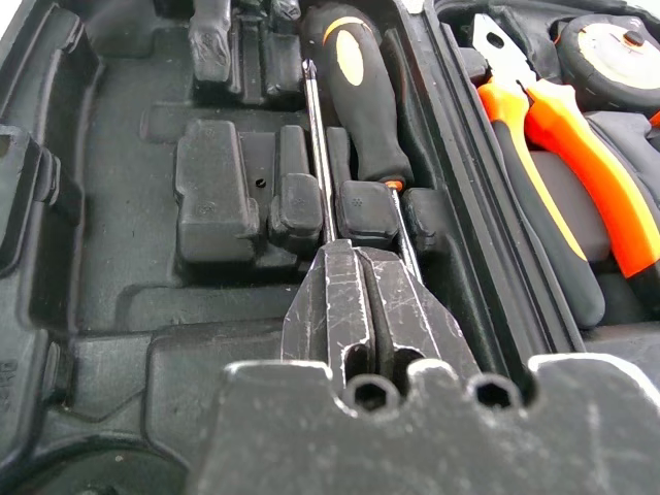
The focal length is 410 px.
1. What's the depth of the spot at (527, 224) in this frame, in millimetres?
122 mm
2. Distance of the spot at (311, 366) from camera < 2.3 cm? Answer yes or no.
No
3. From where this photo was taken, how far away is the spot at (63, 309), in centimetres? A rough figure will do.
10 cm
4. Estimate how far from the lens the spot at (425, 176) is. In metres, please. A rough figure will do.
0.13 m
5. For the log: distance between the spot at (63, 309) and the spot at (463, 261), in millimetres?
109 mm
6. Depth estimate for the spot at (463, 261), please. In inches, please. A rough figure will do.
5 in
